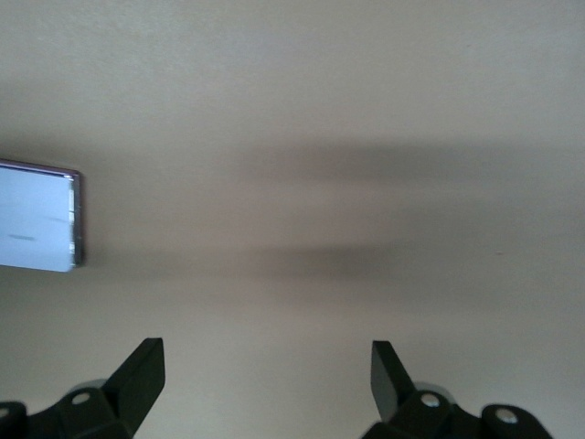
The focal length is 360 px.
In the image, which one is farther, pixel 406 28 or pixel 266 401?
pixel 266 401

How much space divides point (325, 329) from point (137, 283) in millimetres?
178

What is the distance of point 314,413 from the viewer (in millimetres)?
370

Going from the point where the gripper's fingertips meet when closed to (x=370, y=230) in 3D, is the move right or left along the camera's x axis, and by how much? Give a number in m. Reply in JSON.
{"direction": "right", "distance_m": 0.076}

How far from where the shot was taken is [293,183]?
28.9 centimetres

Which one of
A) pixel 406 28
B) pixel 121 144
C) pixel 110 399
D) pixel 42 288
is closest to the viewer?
pixel 110 399

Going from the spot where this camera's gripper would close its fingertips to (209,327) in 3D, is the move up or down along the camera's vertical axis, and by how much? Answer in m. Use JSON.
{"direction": "down", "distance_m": 0.041}

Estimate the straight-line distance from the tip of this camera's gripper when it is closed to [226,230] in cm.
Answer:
15.4

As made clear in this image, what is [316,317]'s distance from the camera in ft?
1.087

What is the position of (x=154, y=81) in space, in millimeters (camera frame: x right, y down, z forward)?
(-104, -103, 261)

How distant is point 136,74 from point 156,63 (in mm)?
17

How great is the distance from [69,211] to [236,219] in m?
0.129

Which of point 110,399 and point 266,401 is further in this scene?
point 266,401

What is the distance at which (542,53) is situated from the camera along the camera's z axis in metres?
0.262

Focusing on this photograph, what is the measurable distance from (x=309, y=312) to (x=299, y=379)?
0.259 feet

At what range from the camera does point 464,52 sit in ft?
0.853

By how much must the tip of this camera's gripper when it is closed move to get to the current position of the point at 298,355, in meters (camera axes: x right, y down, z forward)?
(0.014, 0.071, 0.181)

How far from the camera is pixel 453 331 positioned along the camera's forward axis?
1.118 feet

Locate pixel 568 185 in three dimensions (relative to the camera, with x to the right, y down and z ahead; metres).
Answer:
(0.231, -0.030, 0.296)

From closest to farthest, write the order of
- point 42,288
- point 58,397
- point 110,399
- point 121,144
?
point 110,399 → point 121,144 → point 42,288 → point 58,397

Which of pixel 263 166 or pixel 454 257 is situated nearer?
pixel 263 166

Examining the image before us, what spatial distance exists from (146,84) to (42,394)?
32.3cm

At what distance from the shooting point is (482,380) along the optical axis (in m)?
0.362

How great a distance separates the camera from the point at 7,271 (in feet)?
1.003

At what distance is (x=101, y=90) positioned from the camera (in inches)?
10.28

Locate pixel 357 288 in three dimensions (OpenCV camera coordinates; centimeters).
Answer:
(5.7, 6.2, 32.2)

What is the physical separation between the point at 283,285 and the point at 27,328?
24.2 cm
